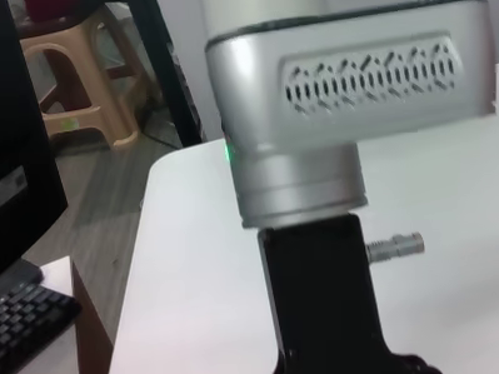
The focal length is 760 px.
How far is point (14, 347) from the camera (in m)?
0.857
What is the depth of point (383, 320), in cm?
50.3
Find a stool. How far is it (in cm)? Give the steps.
Location: (104, 111)
Edge pixels: (72, 16), (111, 146)
Size in pixels = sqrt((111 - 72)^2 + (146 - 16)^2) = 136 px
Physical size: about 43.4 cm
Distance = focal length * physical size / size in pixels = 760 * 43.4 / 136 = 242.5 cm
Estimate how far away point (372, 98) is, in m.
0.293
